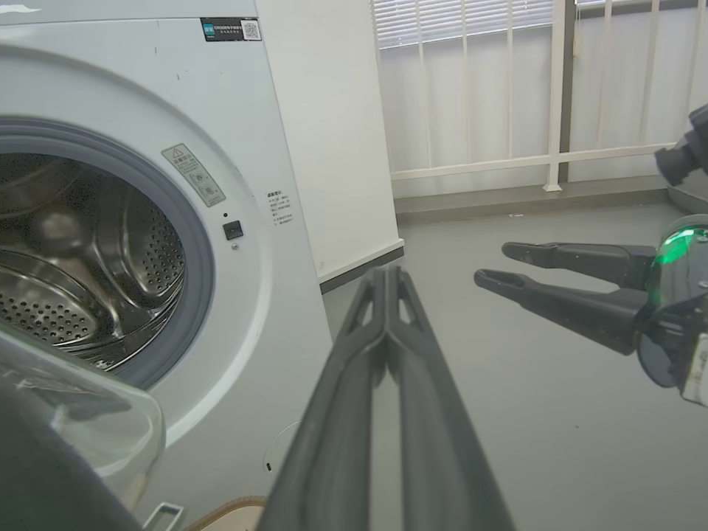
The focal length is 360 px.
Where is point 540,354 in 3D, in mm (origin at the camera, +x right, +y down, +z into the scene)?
(445, 215, 827)

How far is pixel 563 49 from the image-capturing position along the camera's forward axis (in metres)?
1.46

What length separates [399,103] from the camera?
182.4 cm

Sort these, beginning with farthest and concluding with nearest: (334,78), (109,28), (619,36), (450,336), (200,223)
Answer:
(619,36), (334,78), (450,336), (200,223), (109,28)

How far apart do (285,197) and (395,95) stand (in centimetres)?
153.9

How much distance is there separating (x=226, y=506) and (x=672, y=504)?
65.6 centimetres

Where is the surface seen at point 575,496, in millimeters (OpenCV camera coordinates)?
(351, 371, 537)

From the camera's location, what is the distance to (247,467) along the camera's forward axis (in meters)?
0.59

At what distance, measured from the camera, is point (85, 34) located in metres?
0.36

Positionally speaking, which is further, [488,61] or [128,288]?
[488,61]

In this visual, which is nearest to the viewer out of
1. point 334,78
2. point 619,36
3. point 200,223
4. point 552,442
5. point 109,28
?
point 109,28

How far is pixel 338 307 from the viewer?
1.16m

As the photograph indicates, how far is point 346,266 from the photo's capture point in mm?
1332

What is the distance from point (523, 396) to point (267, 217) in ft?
2.06

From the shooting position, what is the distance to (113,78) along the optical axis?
385 millimetres

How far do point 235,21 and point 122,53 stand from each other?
12.9cm

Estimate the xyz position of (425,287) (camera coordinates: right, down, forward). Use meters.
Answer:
(0.245, 0.078, 1.222)

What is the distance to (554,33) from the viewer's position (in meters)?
1.46

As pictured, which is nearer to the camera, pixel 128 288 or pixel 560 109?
pixel 128 288

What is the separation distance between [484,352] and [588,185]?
1321 mm

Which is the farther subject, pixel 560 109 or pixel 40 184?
pixel 560 109

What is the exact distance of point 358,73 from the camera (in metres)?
1.16

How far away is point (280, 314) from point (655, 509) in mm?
638
